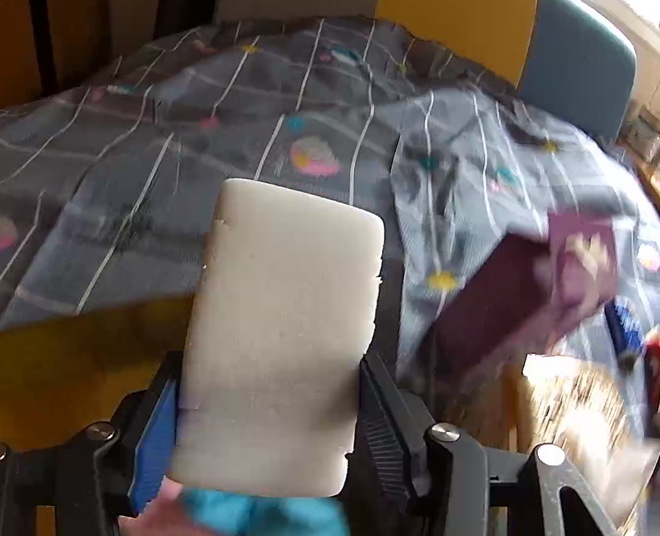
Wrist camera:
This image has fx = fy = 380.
[request] Given the surface at (304, 256) and the surface at (539, 147), return the one closer to the camera.
[reply] the surface at (304, 256)
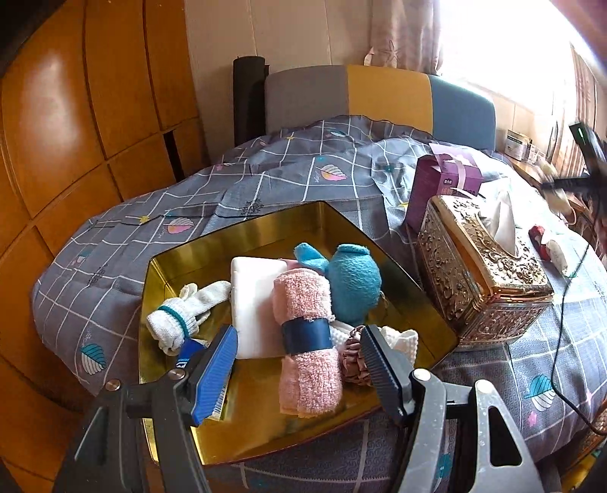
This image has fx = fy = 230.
[request] Given the surface at (163, 362) and the surface at (183, 145), return the one closer to the camera.
[reply] the surface at (163, 362)
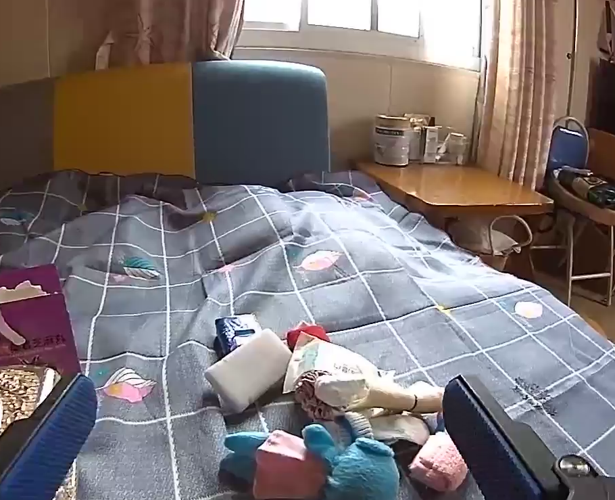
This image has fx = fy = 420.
[request] Given the surface at (286, 77) and the surface at (169, 445), return the one closer to the camera.
[reply] the surface at (169, 445)
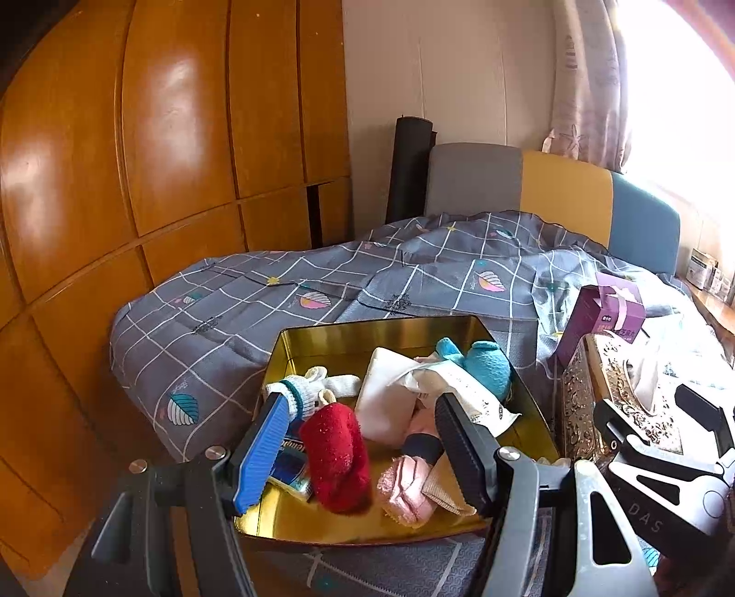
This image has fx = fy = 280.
[request] Given the surface at (120, 307) and the surface at (231, 144), return the one closer to the camera.
[reply] the surface at (120, 307)
